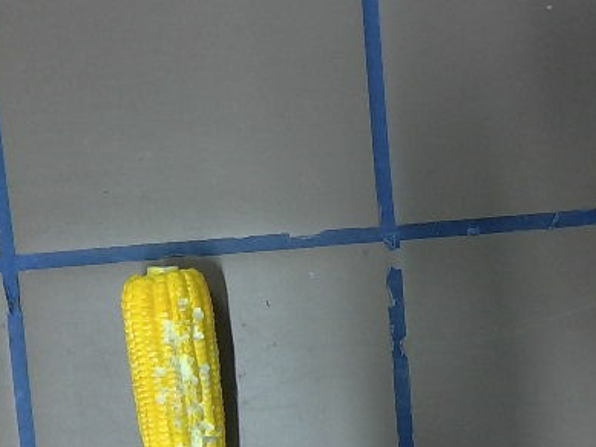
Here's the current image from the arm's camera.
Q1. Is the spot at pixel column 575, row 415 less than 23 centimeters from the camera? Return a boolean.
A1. False

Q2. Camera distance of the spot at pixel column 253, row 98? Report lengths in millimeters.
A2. It's roughly 449 millimeters from the lens.

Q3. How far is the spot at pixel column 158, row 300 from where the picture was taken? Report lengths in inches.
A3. 16.1 inches, roughly.

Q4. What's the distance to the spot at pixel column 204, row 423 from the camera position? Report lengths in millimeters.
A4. 412 millimeters.

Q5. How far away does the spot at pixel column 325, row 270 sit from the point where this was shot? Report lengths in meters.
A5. About 0.448 meters from the camera.

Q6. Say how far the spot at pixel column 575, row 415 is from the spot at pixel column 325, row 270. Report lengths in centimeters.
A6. Approximately 18.6 centimeters.

